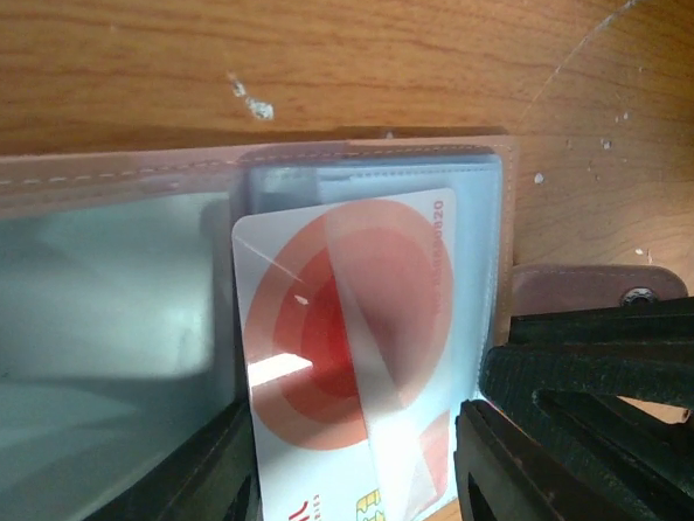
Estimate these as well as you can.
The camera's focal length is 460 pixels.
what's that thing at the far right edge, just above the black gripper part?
it's a brownish flap with a metal snap on it.
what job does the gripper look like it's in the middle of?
it seems to be sliding a card into or out of a clear plastic sleeve.
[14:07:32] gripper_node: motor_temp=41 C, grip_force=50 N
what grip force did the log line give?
50 N
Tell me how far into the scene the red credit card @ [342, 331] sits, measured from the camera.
98 mm
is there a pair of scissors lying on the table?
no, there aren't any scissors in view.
